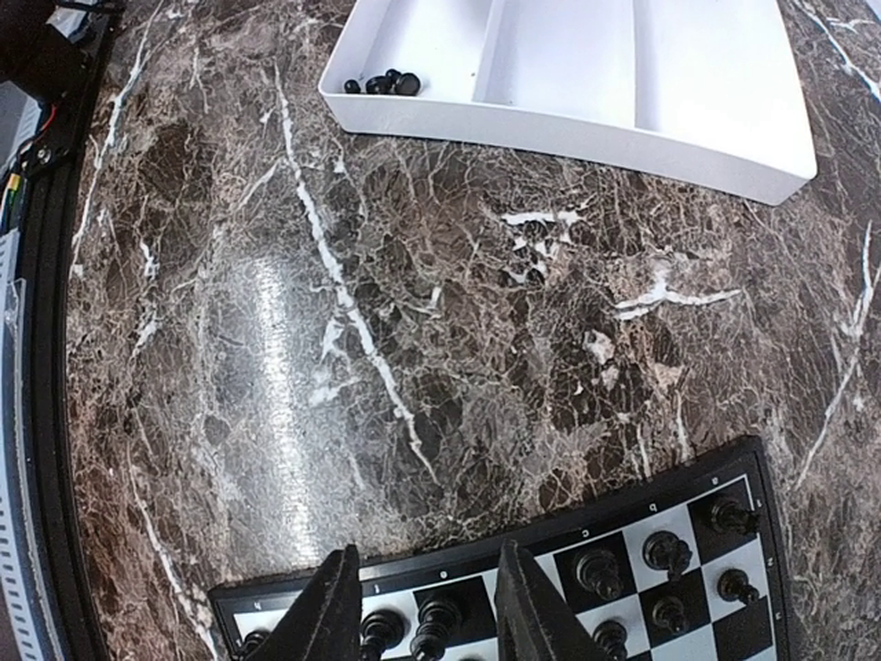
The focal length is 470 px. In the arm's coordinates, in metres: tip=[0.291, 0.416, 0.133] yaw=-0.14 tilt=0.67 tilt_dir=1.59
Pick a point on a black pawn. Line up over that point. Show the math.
Black pawn: pixel (735, 588)
Spot straight below the gripper: (461, 499)
Gap right in the image: about 0.124 m
Gap up in the image: about -0.045 m
Image right, in the arm's axes = (cos(yaw), sin(yaw)) = (cos(-0.14), sin(-0.14)) = (0.990, -0.140)
Image up, in the arm's axes = (-sin(yaw), cos(yaw)) = (0.140, 0.990)
Move = gap right * image right + gap up * image up = 0.124 * (0.990, -0.140) + (-0.045) * (0.140, 0.990) = (0.116, -0.062) m
Target = tip + move = (0.291, 0.416) + (0.116, -0.062) = (0.407, 0.354) m
Length of the move = sqrt(0.116^2 + (-0.062)^2) = 0.132 m
Lined up to begin with (within 0.02 m)? 0.132 >= 0.02, so no
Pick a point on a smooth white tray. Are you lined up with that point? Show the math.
Smooth white tray: pixel (671, 88)
Spot straight below the gripper: (461, 499)
Gap right in the image: about 0.132 m
Gap up in the image: about 0.221 m
Image right, in the arm's axes = (cos(yaw), sin(yaw)) = (cos(-0.14), sin(-0.14)) = (0.990, -0.140)
Image up, in the arm's axes = (-sin(yaw), cos(yaw)) = (0.140, 0.990)
Move = gap right * image right + gap up * image up = 0.132 * (0.990, -0.140) + 0.221 * (0.140, 0.990) = (0.162, 0.200) m
Target = tip + move = (0.291, 0.416) + (0.162, 0.200) = (0.453, 0.616) m
Length of the move = sqrt(0.162^2 + 0.200^2) = 0.257 m
Lined up (within 0.02 m)? 0.257 >= 0.02, so no
